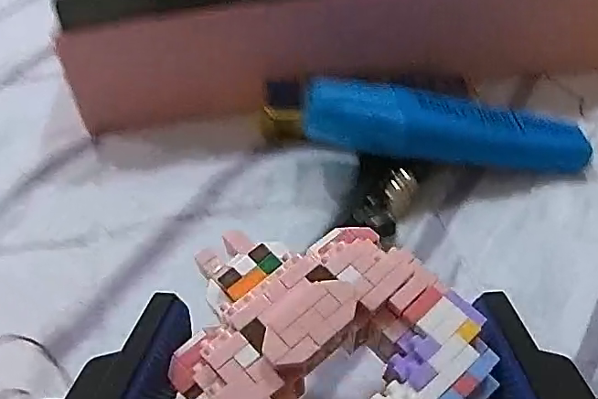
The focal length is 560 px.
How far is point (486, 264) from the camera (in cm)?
16.2
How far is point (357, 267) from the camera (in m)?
0.100
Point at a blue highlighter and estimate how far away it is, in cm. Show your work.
Location: (370, 119)
Edge pixels: (443, 162), (452, 97)
Span in the image = sqrt((452 - 443)**2 + (162 - 97)**2) = 66 px
Real span ~ 2.2 cm
Distance = focal length * real span / span in the image = 560 * 2.2 / 66 = 18.7 cm
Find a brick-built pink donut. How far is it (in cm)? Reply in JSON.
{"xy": [289, 308], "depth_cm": 9.5}
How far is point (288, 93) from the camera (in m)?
0.201
